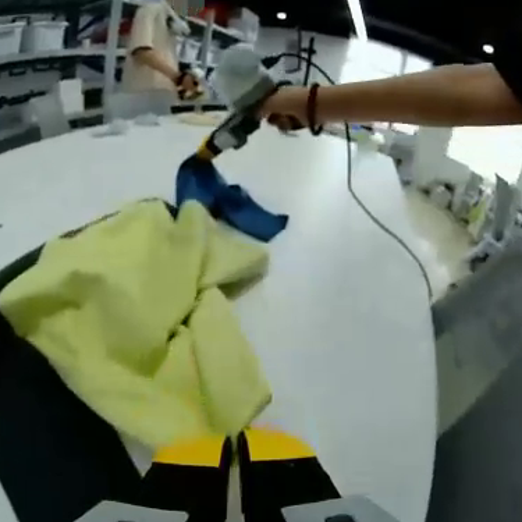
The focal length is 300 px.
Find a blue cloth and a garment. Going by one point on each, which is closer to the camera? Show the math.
Blue cloth: pixel (201, 184), depth ≈ 41.4 cm
Garment: pixel (109, 344), depth ≈ 19.0 cm
Compare the depths: 19.0 < 41.4
Answer: garment
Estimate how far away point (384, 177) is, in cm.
91.3
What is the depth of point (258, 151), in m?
0.828
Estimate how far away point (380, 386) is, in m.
0.224
